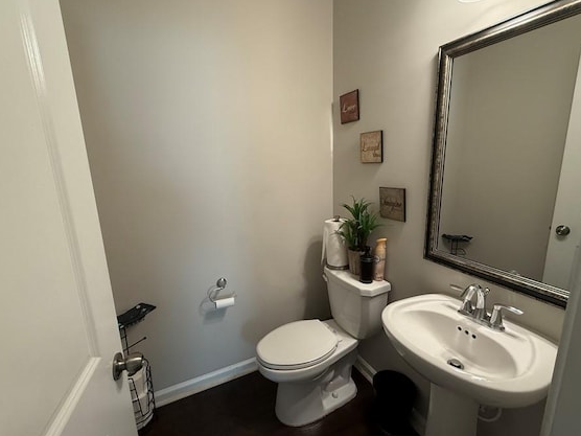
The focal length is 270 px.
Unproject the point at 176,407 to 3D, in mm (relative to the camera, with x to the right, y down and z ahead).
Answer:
(-691, 1137, 1624)

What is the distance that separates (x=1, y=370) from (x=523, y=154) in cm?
140

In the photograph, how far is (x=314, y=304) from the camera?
2014 mm

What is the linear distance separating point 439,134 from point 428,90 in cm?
21

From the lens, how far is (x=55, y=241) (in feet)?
1.54

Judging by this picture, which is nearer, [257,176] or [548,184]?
[548,184]

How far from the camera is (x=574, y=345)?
330mm

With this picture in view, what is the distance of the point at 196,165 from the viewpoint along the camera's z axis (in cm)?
148

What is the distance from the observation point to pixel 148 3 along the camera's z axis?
4.17ft

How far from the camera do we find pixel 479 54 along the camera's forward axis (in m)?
1.02

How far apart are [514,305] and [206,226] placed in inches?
57.6

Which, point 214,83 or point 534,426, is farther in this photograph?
point 214,83

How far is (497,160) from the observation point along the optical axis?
1033 mm

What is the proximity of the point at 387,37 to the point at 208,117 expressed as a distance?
1007mm

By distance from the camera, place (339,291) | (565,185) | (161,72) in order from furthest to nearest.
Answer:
(339,291) > (161,72) > (565,185)

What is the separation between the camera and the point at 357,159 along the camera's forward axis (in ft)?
5.37

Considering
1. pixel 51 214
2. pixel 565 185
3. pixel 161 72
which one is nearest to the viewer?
pixel 51 214

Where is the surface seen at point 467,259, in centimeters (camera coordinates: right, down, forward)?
(74, 17, 114)

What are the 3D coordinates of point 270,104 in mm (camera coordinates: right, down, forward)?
(-124, -686, 1604)

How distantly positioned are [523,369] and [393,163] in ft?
3.14

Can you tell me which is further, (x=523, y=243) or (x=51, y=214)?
(x=523, y=243)

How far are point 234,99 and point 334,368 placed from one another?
5.46ft

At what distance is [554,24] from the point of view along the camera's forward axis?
0.83 m
